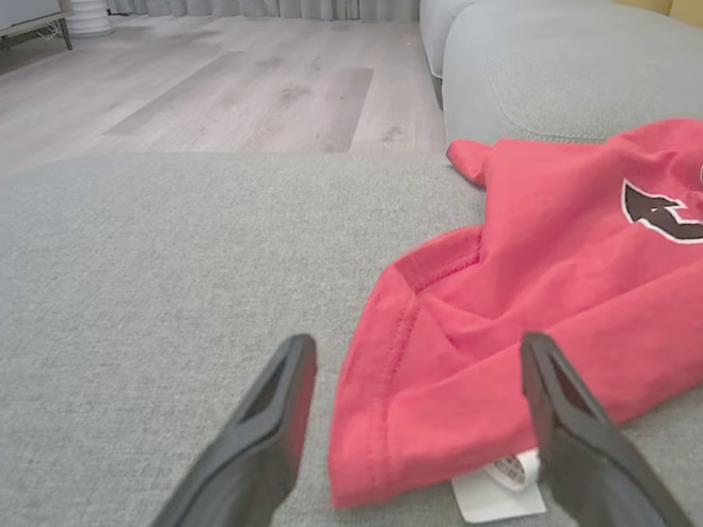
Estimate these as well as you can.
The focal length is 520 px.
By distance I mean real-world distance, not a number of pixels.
How far is point (x=313, y=452) from point (x=450, y=240)?
Answer: Close to 112 millimetres.
Which one's further back, point (x=59, y=213) or point (x=8, y=464)?
Answer: I think point (x=59, y=213).
If I'm looking through this camera, how far away is point (x=489, y=253)?
Answer: Around 220 millimetres.
Which is closest to the camera between point (x=313, y=452) and point (x=196, y=163)?
Answer: That would be point (x=313, y=452).
Please compute the straight-line distance between point (x=196, y=163) and point (x=572, y=98).
Answer: Around 444 millimetres.
Which is nearer to us in this shot, point (x=450, y=240) or point (x=572, y=98)?
Answer: The closer one is point (x=450, y=240).
